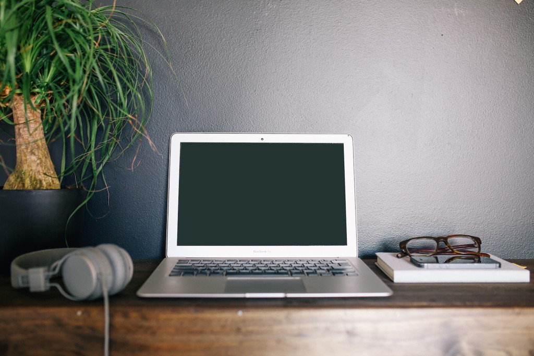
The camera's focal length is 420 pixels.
teleop here, will the laptop at (x=261, y=220) fit between the pads at 20 in open?
Answer:
yes
The eyeglasses at (x=434, y=247) — real length? Roughly is fine. Tell me briefly.
Answer:
Maybe 6 in.
Which object is physically larger, the stacked book or the laptop keyboard? Tell me briefly.
Answer:
the laptop keyboard
Could you estimate how far the laptop keyboard is from the camera? Roughly is fine. Tell me briefly.
Answer:
It's 25 in away.
If you measured the headphones at (x=75, y=271) with a tape, what would you get along its longest side? Roughly is fine. Tell me briefly.
Answer:
6 in end to end.
Which sits further from the lens, the eyeglasses at (x=434, y=247) or the headphones at (x=75, y=271)? Tell me briefly.
Answer:
The eyeglasses is farther.
